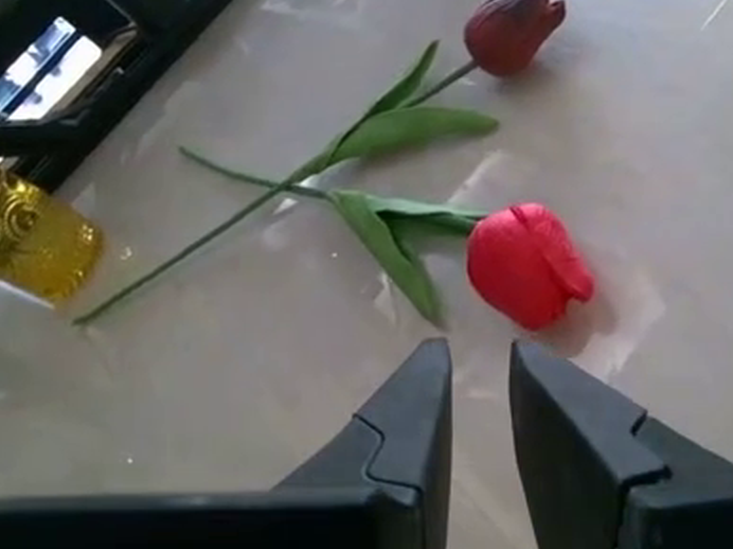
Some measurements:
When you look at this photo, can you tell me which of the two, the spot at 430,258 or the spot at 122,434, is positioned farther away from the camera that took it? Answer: spot at 122,434
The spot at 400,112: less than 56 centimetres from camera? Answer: yes
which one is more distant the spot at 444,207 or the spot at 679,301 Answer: spot at 444,207
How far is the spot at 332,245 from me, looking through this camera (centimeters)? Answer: 30.5
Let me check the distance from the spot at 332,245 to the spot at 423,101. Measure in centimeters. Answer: 9.0
